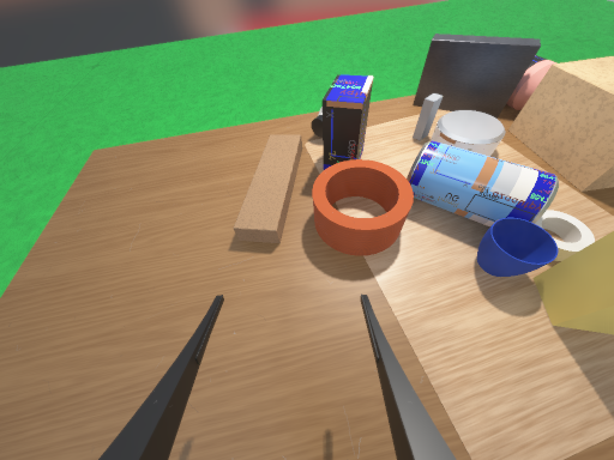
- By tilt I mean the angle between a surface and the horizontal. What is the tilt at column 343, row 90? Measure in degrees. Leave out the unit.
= 0
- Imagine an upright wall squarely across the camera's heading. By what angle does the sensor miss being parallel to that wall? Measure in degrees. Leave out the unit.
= 54
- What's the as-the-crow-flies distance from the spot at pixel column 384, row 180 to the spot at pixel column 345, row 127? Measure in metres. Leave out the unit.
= 0.076
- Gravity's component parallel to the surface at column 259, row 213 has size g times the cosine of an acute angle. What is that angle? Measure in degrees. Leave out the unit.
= 90
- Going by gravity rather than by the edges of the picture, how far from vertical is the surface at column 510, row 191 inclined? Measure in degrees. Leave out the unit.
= 49
